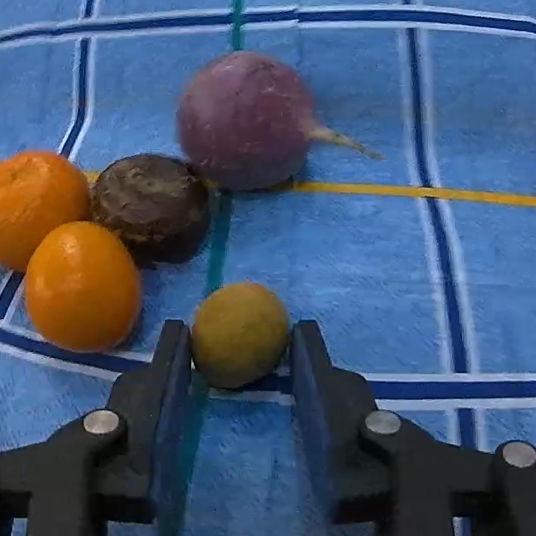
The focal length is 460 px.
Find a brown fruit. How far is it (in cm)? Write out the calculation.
Location: (151, 208)
Opposite edges: (111, 164), (197, 246)
Size in pixels = √((197 - 111)² + (246 - 164)²) = 119 px
True size ≈ 4.2 cm
Depth = focal length · true size / size in pixels = 460 · 4.2 / 119 = 16.2 cm
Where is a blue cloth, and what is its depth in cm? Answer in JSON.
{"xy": [381, 75], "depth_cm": 18.0}
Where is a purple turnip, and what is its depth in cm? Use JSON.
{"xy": [244, 120], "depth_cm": 14.7}
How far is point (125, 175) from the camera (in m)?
0.156
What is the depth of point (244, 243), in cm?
16.2
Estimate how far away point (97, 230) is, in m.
0.133
